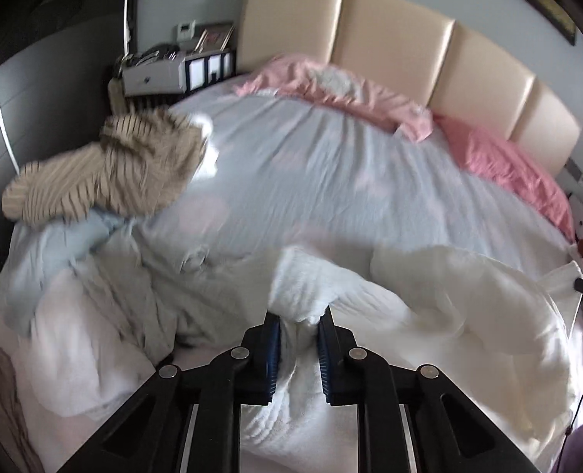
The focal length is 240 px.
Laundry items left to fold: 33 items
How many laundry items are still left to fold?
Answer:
33 items
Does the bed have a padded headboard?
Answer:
Yes, there is a cream padded headboard at the far end of the bed.
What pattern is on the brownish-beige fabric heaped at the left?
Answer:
It has a pattern of stripes.
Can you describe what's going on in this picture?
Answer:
A black gripper is reaching toward a bundle of white fabric on a bed. Other clothes or cloths are piled at the left, and pink fabric lies near the headboard.
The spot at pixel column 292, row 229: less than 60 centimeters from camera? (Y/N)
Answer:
Y
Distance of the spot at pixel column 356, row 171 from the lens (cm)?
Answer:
42.7 centimeters
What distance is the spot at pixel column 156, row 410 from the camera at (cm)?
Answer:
4.3 centimeters
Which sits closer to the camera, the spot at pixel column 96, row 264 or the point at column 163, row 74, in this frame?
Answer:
the spot at pixel column 96, row 264
